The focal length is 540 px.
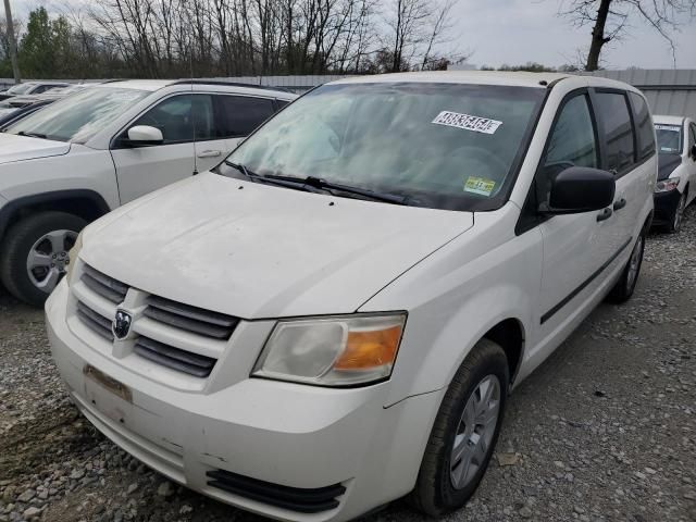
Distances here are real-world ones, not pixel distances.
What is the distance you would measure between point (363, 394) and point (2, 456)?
6.10ft

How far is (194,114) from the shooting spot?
198 inches

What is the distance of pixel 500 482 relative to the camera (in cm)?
245

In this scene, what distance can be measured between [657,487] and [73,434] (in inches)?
108

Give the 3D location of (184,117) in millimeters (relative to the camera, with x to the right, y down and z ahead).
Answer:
(-1502, -1313, 4953)

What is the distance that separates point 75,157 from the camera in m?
4.12

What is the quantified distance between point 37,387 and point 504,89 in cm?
302

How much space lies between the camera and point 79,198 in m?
4.14

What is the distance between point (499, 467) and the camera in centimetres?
255

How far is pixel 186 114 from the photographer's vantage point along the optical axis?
4.98 metres

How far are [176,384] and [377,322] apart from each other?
69cm

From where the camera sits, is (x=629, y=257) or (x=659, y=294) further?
(x=659, y=294)

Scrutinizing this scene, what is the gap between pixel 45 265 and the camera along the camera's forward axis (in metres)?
4.05

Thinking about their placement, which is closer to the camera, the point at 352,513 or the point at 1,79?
the point at 352,513

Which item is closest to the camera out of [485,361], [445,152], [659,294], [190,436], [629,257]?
[190,436]

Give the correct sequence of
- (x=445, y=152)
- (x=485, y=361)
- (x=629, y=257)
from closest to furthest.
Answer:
(x=485, y=361)
(x=445, y=152)
(x=629, y=257)

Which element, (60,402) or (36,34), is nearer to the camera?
(60,402)

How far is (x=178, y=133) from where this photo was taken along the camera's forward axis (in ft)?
16.1

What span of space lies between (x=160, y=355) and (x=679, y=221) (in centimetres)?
806

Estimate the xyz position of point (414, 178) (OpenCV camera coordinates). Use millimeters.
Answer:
(310, -381, 2502)

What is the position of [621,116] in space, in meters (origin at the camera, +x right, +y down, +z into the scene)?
(1.88, -0.99, 3.71)

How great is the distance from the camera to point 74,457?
2453 millimetres

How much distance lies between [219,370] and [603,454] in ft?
6.67
